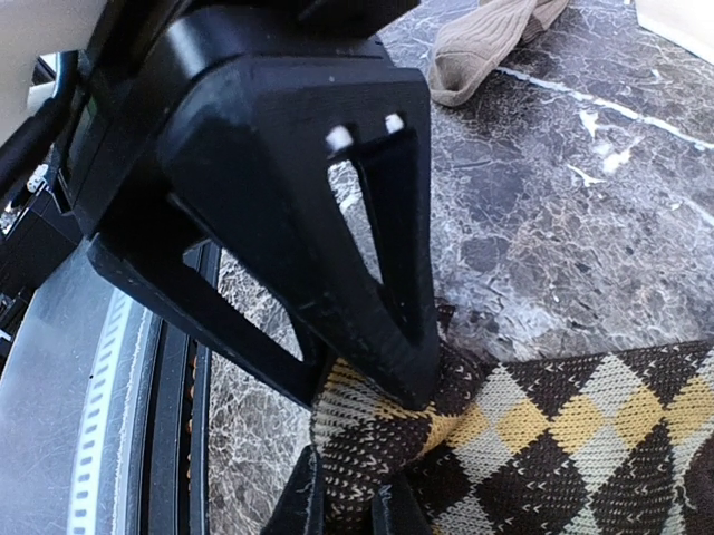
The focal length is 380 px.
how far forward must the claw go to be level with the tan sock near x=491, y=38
The tan sock near x=491, y=38: 13.4 cm.
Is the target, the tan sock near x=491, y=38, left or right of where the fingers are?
Right.
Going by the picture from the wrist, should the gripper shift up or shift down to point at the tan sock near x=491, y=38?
Up, in its own frame.
